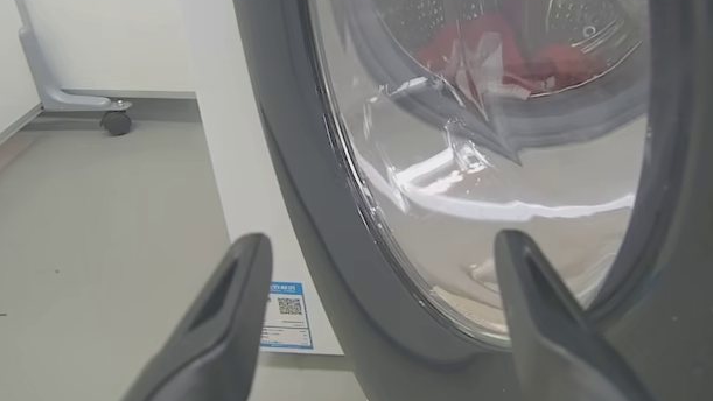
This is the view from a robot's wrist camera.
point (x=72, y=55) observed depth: 108.1 cm
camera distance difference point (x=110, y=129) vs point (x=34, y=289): 32.4 cm
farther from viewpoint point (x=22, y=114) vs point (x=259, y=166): Point (x=22, y=114)
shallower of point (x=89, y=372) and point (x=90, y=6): Point (x=89, y=372)
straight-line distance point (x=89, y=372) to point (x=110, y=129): 58.5 cm
